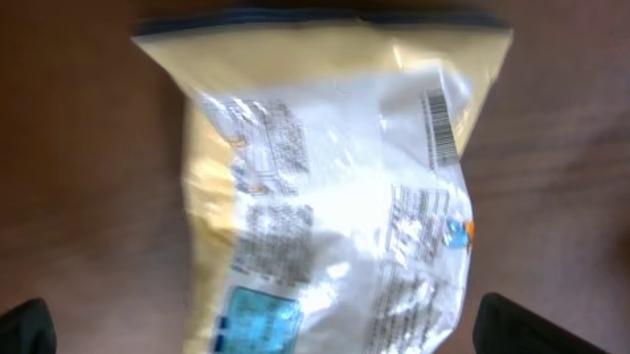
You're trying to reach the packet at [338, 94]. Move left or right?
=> Right.
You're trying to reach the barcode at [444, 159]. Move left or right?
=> Right.
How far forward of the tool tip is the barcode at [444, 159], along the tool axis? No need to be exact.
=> 7 cm.
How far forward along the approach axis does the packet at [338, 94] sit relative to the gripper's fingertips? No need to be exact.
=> 8 cm.
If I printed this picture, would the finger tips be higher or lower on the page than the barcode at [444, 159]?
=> Lower.
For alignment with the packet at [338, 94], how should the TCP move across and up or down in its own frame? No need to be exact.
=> 3 cm to the right, then 3 cm up.
